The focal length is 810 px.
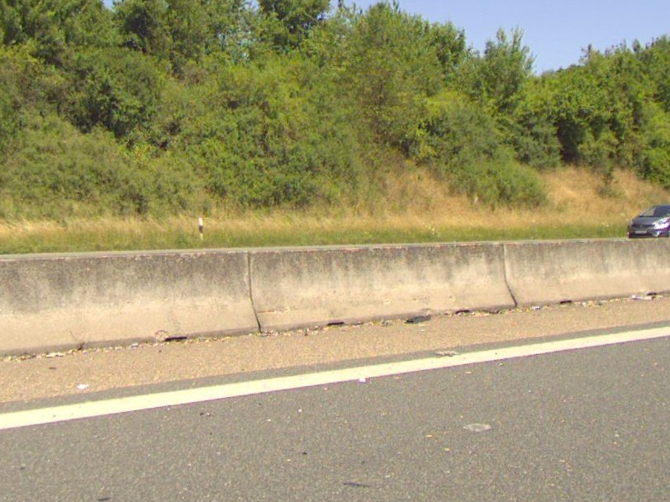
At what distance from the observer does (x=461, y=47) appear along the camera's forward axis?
59552mm

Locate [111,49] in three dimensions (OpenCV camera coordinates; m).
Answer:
(-9.58, -8.36, 33.70)

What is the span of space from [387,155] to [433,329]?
34085mm

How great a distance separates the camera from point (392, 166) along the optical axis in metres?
42.6

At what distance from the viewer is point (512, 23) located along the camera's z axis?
52784mm

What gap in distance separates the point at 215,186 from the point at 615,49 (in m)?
37.2

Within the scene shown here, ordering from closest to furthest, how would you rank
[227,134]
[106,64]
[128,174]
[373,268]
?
1. [373,268]
2. [128,174]
3. [106,64]
4. [227,134]

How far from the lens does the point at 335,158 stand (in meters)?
38.6

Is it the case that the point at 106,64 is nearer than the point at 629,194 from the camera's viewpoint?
Yes

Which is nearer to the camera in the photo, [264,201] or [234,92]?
[264,201]

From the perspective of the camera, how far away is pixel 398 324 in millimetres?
8753

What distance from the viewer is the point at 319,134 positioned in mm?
38201

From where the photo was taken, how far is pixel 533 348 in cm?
777

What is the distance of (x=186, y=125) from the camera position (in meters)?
34.5

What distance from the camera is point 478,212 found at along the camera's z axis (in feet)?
137

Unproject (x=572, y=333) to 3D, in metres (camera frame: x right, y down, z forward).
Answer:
(2.30, 0.77, 8.68)

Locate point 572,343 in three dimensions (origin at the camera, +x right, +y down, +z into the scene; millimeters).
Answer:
(2142, 809, 8119)

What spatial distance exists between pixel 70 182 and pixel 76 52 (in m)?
7.06

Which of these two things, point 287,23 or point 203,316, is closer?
point 203,316

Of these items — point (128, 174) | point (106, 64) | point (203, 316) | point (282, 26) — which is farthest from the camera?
point (282, 26)

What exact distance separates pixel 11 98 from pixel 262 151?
35.3ft

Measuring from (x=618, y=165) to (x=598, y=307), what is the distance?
4979 centimetres

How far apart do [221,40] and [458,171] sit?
53.6 ft
